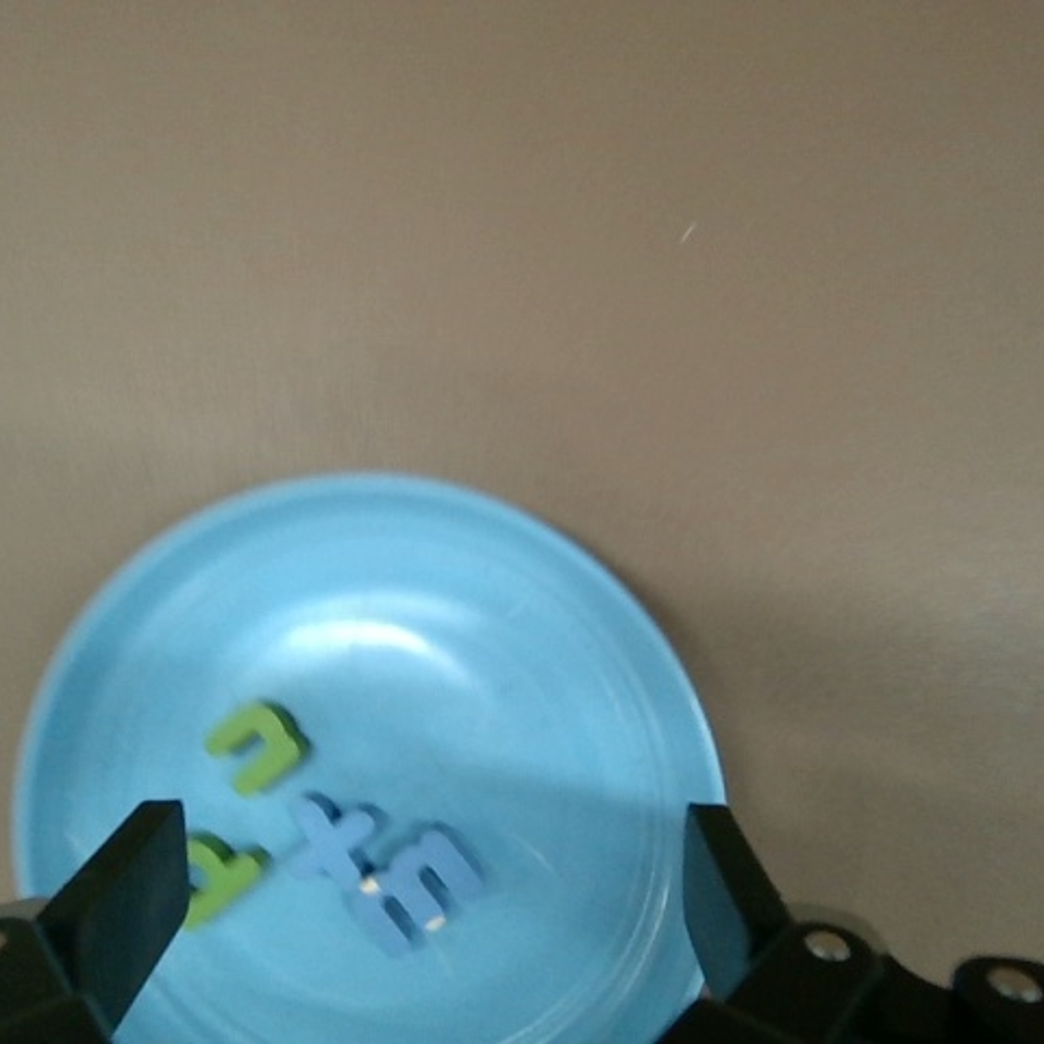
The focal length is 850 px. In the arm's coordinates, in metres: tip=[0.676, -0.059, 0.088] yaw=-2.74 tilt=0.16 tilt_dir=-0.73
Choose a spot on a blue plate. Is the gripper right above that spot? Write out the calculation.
Blue plate: at (373, 742)
Going straight down, the gripper lands at: (474, 756)
Error right in the picture ≈ -0.031 m
Error up in the picture ≈ 0.004 m
Picture right, in the arm's axes = (cos(yaw), sin(yaw)) = (cos(-2.74), sin(-2.74)) = (-0.920, -0.391)
Picture up, in the arm's axes = (-sin(yaw), cos(yaw)) = (0.391, -0.920)
Move = error right × picture right + error up × picture up = -0.031 × (-0.920, -0.391) + 0.004 × (0.391, -0.920) = (0.030, 0.008) m
Goal = tip + move = (0.676, -0.059) + (0.030, 0.008) = (0.706, -0.051) m
Length of the move = √(0.030² + 0.008²) = 0.031 m
Lined up (within 0.02 m)? 0.031 ≥ 0.02, so no
